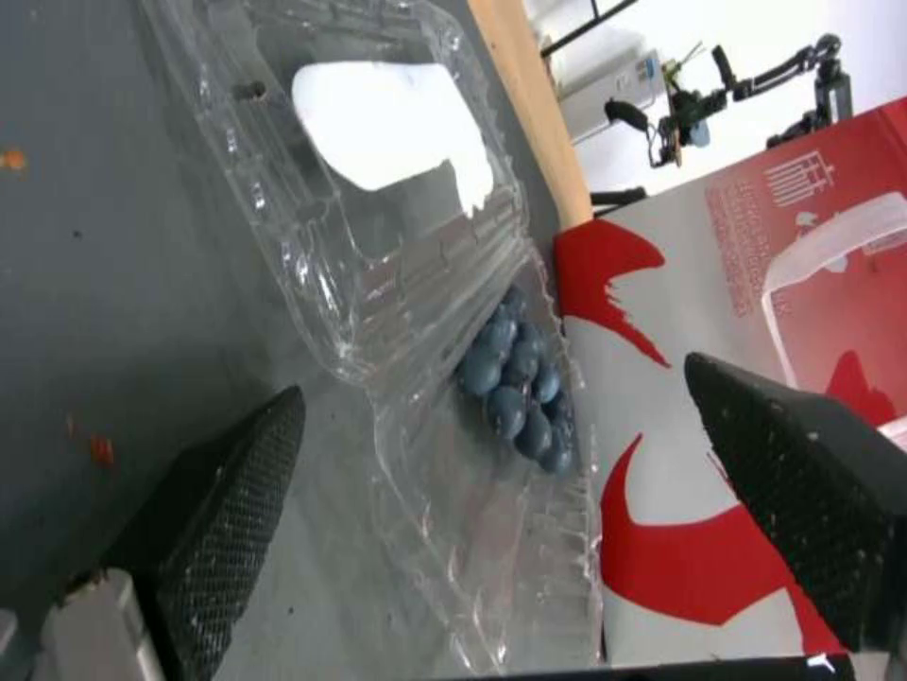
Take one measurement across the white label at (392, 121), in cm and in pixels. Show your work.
Real span ≈ 5.9 cm
Edges: (390, 186), (394, 64)
Apparent span = √((394 − 390)² + (186 − 64)²) = 122 px
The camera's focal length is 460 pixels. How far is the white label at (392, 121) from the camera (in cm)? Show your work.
Depth = focal length × real span / apparent span = 460 × 5.9 / 122 = 22.2 cm
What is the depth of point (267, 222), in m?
0.14
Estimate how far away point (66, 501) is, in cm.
8.5
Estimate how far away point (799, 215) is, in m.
0.35
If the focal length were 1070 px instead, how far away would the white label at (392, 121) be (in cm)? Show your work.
Depth = focal length × real span / apparent span = 1070 × 5.9 / 122 = 51.7 cm
